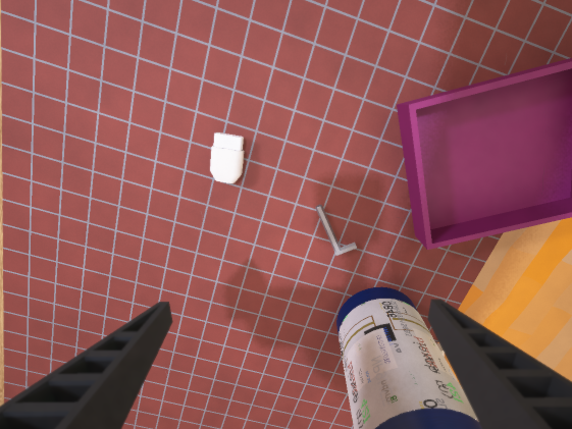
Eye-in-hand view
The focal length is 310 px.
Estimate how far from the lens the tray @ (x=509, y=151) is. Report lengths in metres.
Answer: 0.195 meters
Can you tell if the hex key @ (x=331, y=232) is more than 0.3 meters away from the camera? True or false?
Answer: False
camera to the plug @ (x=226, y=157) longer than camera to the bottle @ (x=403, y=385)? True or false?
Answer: True
